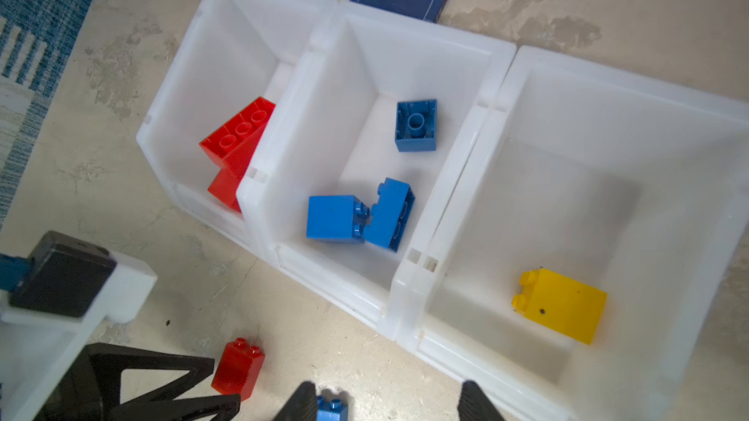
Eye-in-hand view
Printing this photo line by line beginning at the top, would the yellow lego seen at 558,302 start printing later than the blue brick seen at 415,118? yes
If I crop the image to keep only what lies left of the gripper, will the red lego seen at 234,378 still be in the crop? yes
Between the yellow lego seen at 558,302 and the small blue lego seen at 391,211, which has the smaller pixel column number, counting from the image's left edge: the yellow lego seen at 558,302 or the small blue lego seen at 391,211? the small blue lego
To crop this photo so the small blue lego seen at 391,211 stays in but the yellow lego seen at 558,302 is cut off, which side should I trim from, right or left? right
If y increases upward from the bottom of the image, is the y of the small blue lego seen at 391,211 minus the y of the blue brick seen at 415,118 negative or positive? negative
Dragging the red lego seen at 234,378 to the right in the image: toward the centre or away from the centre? toward the centre
